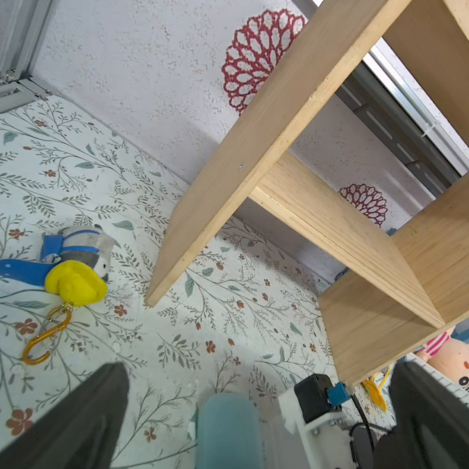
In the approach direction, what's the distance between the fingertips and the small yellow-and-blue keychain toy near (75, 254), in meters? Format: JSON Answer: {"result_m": 0.196}
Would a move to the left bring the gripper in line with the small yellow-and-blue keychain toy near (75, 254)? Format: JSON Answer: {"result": true}
